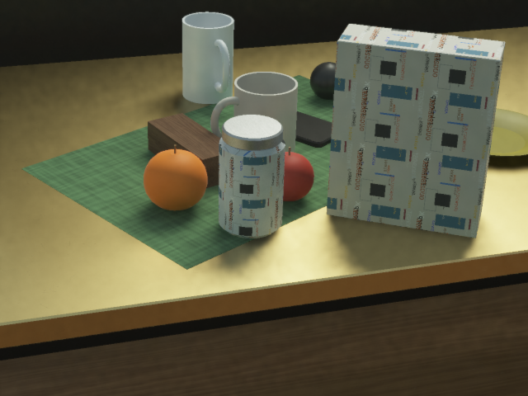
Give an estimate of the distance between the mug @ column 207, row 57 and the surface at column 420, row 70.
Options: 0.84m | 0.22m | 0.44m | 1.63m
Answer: 0.44m
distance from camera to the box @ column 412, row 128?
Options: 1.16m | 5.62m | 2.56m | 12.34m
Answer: 1.16m
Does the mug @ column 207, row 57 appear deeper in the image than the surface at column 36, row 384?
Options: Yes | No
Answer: No
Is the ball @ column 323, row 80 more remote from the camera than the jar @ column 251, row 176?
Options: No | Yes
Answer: Yes
